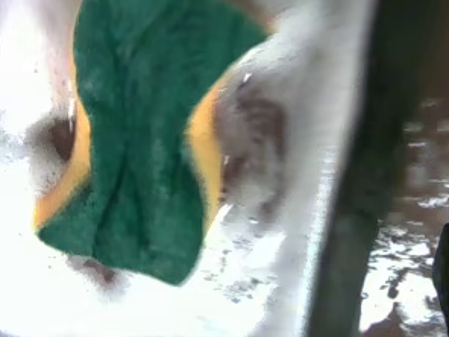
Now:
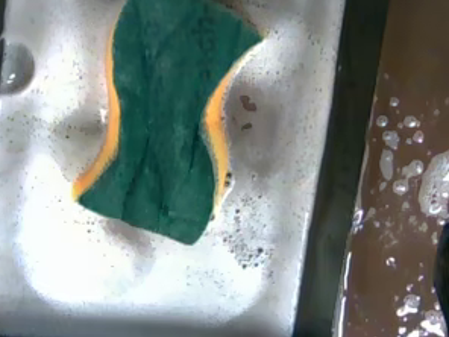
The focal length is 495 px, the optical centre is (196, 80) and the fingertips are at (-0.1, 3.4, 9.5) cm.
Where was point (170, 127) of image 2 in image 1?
[147, 148]
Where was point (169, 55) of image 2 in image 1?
[146, 56]
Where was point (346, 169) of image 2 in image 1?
[370, 193]
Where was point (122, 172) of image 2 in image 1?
[94, 201]
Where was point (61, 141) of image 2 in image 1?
[20, 155]
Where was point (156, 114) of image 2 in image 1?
[133, 129]
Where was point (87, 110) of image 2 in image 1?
[52, 113]
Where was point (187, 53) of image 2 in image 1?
[168, 56]
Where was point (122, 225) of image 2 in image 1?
[94, 263]
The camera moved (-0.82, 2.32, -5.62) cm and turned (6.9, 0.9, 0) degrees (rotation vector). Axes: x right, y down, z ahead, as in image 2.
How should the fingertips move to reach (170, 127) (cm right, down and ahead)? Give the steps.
Match in image 1: (147, 148)
Lens distortion: small
Without the rotation = (147, 148) rotated by (-6.9, -0.9, 0) degrees = (138, 210)
Shift in y = 210 − 127 = 83 px
Pixels from centre = 210 − 80 = 130 px
Depth = (focal length × move down − pixels from centre × move ahead) / shift = (495 × 2.32 − 130 × (-5.62)) / 83 = (1148.4 − (-730.6)) / 83 = 1879 / 83 = 22.6 cm
Right of the camera = (x − centre x) × depth / focal length = (170 − 196) × 22.6 / 495 = -1.2 cm
Down from the camera = (y − centre y) × depth / focal length = (127 − 80) × 22.6 / 495 = 2.1 cm
Offset = (right, down, depth) − fingertips = (-1.2, 2.1, 22.6) − (-0.1, 3.4, 9.5) = (-1.1, -1.3, 13.1) cm
Is that point where the fingertips would close? no
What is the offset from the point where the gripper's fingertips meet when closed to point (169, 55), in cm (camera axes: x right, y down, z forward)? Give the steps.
Match in image 1: (146, 56)
Lens distortion: small
Without the rotation = (146, 56) rotated by (-6.9, -0.9, 0) degrees = (138, 116)
Shift in y = 116 − 55 = 61 px
Pixels from centre = 116 − 80 = 36 px
Depth = (focal length × move down − pixels from centre × move ahead) / shift = (495 × 2.32 − 36 × (-5.62)) / 61 = (1148.4 − (-202.32)) / 61 = 1350.72 / 61 = 22.1 cm
Right of the camera = (x − centre x) × depth / focal length = (169 − 196) × 22.1 / 495 = -1.2 cm
Down from the camera = (y − centre y) × depth / focal length = (55 − 80) × 22.1 / 495 = -1.1 cm
Offset = (right, down, depth) − fingertips = (-1.2, -1.1, 22.1) − (-0.1, 3.4, 9.5) = (-1.1, -4.5, 12.6) cm
Is that point where the fingertips would close? no
